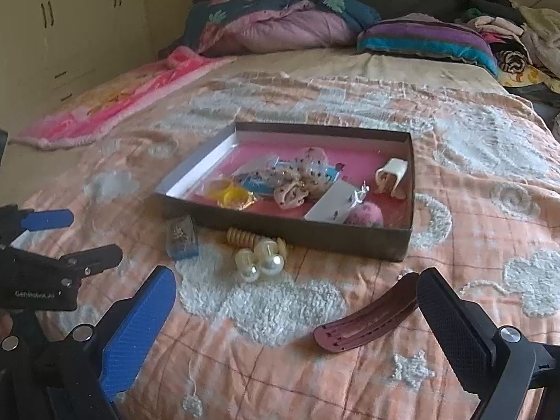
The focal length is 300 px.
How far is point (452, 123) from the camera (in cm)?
54.5
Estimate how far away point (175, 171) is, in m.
0.385
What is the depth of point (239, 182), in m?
0.390
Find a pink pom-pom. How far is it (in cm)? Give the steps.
Position in the image: (367, 214)
Edges: (349, 214), (382, 214)
Size in pixels = 382 - 349 = 33 px
Actual size: about 3.3 cm
Distance from the camera = focal length * actual size / size in pixels = 300 * 3.3 / 33 = 30.0 cm
